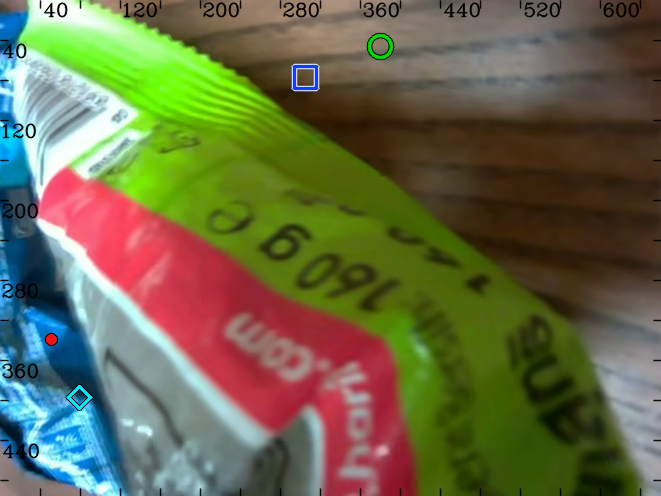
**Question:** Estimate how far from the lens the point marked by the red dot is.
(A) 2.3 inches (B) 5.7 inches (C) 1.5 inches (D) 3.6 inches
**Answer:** (B)

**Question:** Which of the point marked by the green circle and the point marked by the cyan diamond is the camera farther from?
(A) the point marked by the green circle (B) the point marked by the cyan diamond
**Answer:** (B)

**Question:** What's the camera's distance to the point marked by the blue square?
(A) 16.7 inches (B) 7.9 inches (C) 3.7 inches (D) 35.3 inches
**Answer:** (C)

